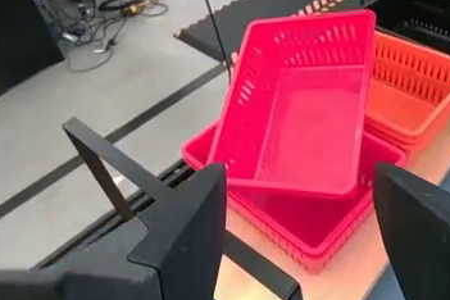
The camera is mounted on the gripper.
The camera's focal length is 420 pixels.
**Question:** What's the remaining forward stroke to the orange basket at (422, 82)?
**Answer:** 12.0 inches

**Question:** Need to know: does aligning with the orange basket at (422, 82) require a leftward move of the jaws? Answer yes or no.
**Answer:** no

